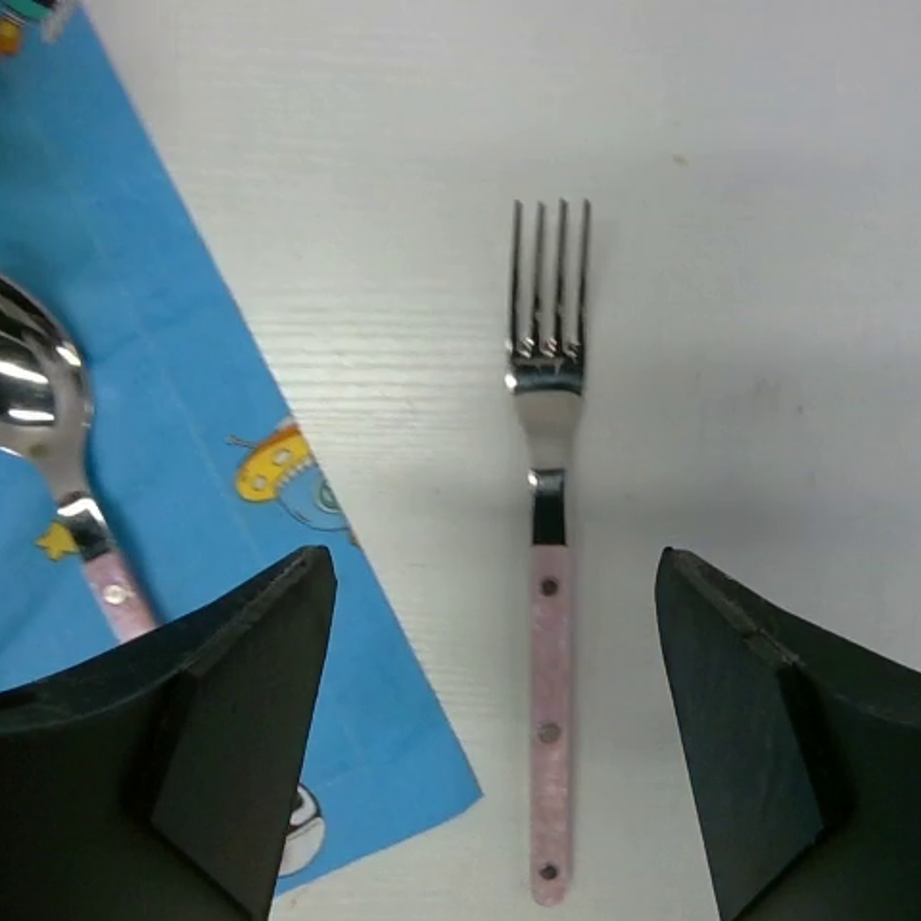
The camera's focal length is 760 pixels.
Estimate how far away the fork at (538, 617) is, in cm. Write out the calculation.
Actual span ~ 18.8 cm
Endpoints: (531, 867), (549, 273)
Span in pixels = sqrt((549 - 531)**2 + (867 - 273)**2) = 594 px
Distance from the camera = focal length * actual span / span in pixels = 760 * 18.8 / 594 = 24.1 cm
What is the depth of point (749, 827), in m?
0.092
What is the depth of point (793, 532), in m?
0.234
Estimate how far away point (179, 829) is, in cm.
7.9
